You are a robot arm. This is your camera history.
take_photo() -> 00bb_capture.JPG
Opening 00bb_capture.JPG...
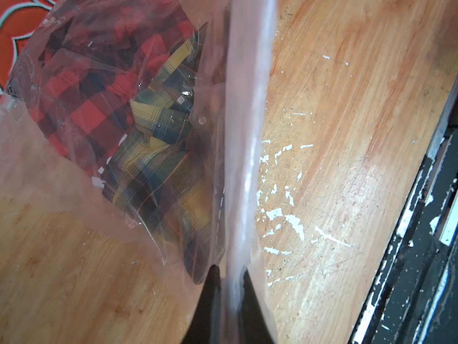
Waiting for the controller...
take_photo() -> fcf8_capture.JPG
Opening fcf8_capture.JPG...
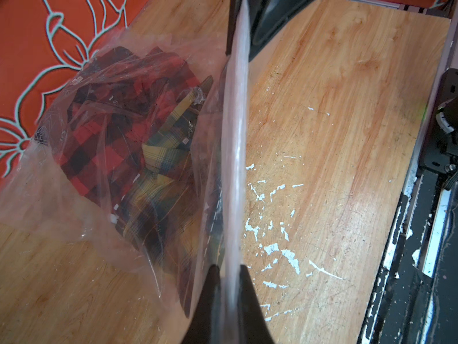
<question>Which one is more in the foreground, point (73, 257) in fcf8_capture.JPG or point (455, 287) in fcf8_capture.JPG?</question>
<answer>point (455, 287) in fcf8_capture.JPG</answer>
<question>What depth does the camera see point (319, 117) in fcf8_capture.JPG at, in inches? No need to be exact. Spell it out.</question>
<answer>fourteen inches</answer>
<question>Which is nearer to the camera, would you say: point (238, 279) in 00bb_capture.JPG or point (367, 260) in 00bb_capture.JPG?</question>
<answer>point (238, 279) in 00bb_capture.JPG</answer>
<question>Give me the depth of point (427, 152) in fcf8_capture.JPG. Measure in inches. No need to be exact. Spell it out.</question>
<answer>twelve inches</answer>
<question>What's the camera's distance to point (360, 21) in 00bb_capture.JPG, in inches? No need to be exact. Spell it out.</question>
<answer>twelve inches</answer>
